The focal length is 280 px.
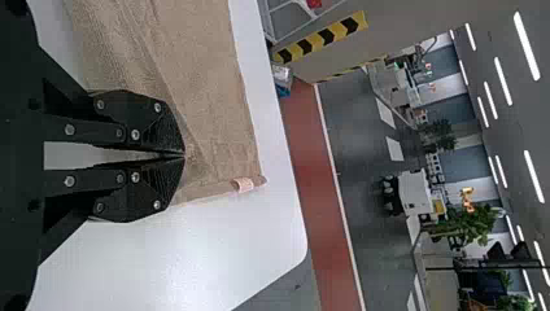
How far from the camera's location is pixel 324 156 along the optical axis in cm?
293.4

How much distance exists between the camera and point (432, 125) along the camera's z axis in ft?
43.44

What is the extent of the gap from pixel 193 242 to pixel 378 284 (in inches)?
146.35

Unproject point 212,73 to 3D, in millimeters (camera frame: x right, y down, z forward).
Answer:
(-94, -114, 393)

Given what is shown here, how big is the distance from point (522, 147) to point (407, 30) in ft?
22.36

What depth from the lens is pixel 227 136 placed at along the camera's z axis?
394 millimetres

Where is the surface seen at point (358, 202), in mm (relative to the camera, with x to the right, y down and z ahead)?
(1004, 613, 3559)

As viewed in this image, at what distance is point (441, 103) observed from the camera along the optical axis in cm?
1288.1

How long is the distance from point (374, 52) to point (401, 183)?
2.88m

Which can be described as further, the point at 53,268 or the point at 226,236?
the point at 226,236

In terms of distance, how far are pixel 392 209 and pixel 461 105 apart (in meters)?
10.40

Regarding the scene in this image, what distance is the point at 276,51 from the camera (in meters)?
2.36

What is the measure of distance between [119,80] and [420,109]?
580.85 inches

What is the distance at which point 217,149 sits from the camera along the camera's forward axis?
371 millimetres

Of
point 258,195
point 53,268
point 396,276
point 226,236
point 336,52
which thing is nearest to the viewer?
point 53,268

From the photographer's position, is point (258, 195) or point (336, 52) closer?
point (258, 195)

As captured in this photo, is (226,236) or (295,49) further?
(295,49)

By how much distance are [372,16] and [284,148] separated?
1.87 m

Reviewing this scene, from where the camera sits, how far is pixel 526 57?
5.13 m

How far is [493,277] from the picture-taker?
34.981ft

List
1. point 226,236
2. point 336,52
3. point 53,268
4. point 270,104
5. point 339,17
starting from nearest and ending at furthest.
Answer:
point 53,268, point 226,236, point 270,104, point 339,17, point 336,52

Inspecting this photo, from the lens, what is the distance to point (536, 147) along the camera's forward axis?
19.105 ft

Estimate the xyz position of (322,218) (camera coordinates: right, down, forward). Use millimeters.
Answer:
(387, 574, 2526)
